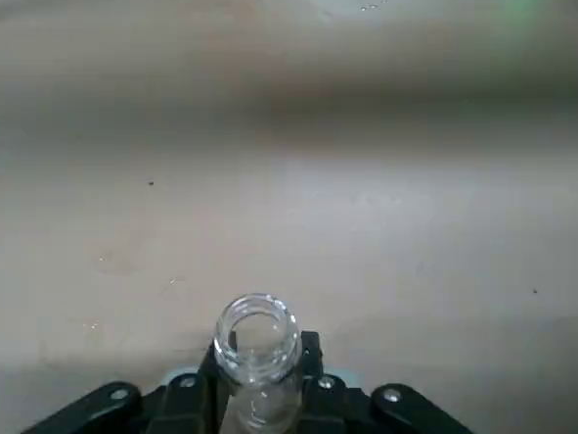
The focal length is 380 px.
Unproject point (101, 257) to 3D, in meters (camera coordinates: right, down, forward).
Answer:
(-0.104, 0.022, 0.208)

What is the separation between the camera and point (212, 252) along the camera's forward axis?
8.29 inches

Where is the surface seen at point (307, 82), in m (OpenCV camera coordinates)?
(0.016, -0.113, 0.324)

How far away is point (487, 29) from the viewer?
39.2 centimetres

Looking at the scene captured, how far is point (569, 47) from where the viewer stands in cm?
36.7

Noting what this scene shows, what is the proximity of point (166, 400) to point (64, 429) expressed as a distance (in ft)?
0.077

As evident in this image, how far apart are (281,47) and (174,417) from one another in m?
0.348

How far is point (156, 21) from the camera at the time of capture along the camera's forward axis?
1.320 feet

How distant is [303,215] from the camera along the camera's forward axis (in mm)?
229

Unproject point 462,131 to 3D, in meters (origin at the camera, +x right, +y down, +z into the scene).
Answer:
(0.128, -0.063, 0.282)

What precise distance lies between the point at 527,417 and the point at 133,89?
33.8cm

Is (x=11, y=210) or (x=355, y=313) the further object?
(x=11, y=210)

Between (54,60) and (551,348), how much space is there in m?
0.432

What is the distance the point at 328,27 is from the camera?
0.392m

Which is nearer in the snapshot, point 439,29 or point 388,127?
point 388,127

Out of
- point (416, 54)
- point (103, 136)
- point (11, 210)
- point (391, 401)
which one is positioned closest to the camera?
point (391, 401)

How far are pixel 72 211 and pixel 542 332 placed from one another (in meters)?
0.265

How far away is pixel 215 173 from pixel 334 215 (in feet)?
0.274

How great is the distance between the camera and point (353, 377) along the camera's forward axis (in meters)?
0.167

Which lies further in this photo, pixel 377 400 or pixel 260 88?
pixel 260 88

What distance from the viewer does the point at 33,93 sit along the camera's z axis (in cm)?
31.2

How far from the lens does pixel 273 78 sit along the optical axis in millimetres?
327

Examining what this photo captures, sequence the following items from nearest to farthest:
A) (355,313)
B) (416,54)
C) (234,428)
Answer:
(234,428)
(355,313)
(416,54)
